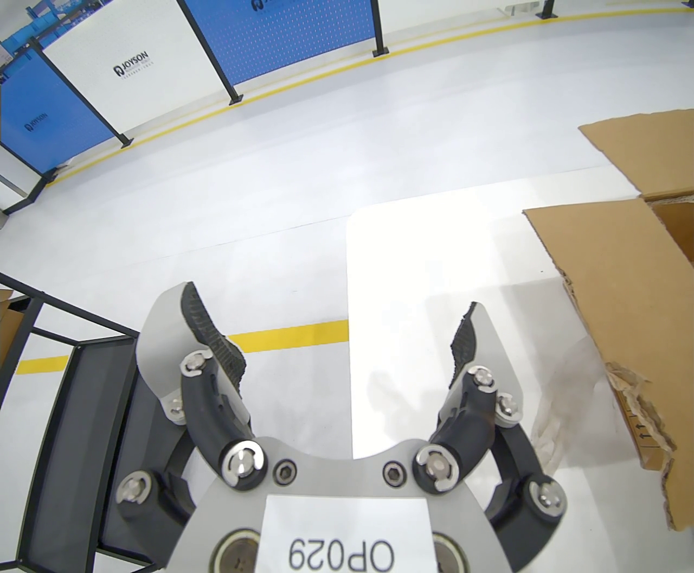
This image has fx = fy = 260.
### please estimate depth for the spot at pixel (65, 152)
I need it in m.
The camera is 2.49 meters from the spot at pixel (65, 152).

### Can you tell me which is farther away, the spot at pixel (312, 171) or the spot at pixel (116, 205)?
It's the spot at pixel (116, 205).

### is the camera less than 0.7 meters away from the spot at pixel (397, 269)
yep

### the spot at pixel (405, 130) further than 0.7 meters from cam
yep

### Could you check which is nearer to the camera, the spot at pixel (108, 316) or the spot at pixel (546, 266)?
Looks like the spot at pixel (546, 266).

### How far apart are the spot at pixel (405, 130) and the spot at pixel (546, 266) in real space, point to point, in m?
1.56 meters or so.

